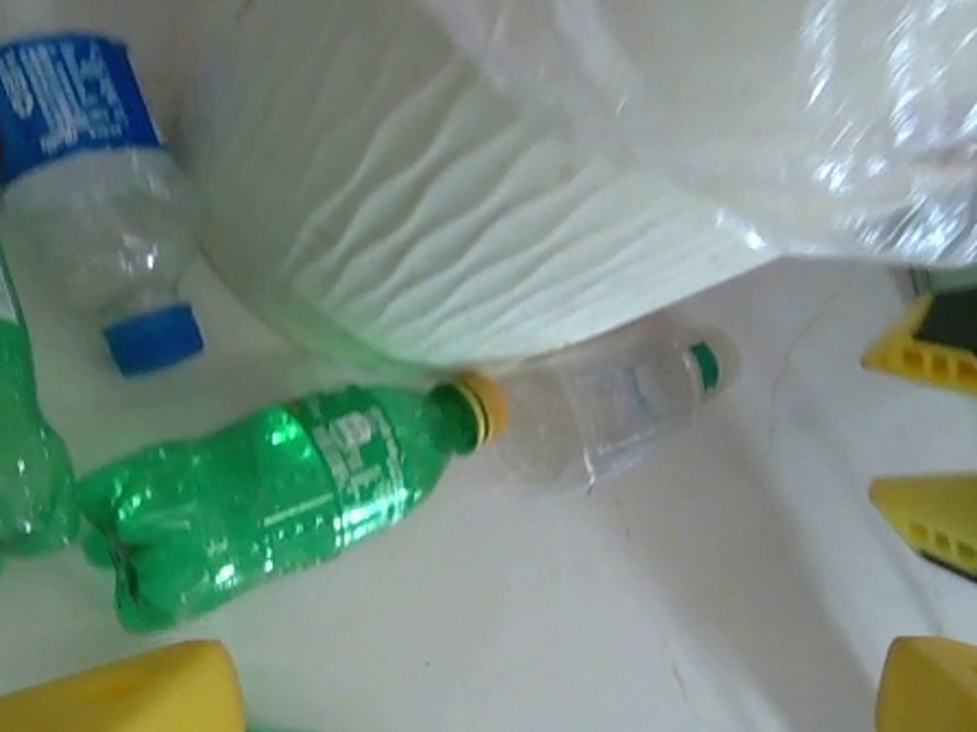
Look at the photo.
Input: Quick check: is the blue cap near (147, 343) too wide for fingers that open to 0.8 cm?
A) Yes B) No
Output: A
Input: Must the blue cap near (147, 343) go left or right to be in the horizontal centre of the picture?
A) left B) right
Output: B
